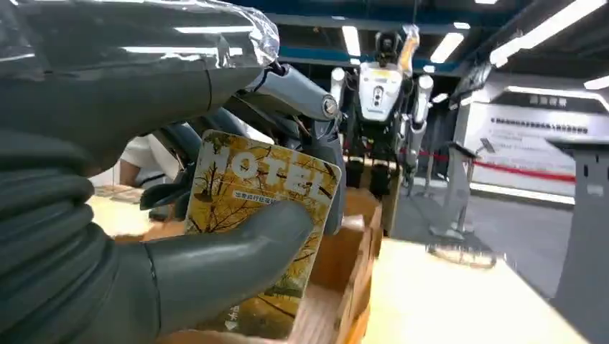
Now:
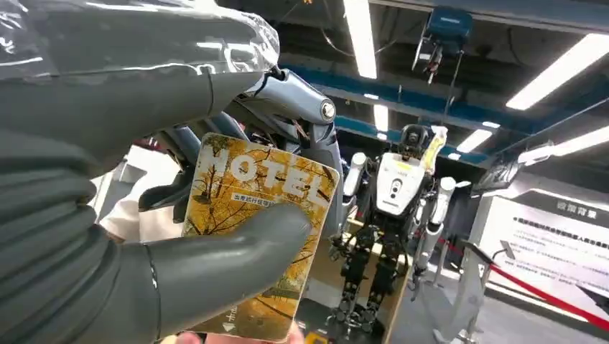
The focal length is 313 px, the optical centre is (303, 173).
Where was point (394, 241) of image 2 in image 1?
[384, 147]
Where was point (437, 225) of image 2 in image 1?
[420, 123]
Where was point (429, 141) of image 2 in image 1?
[402, 44]
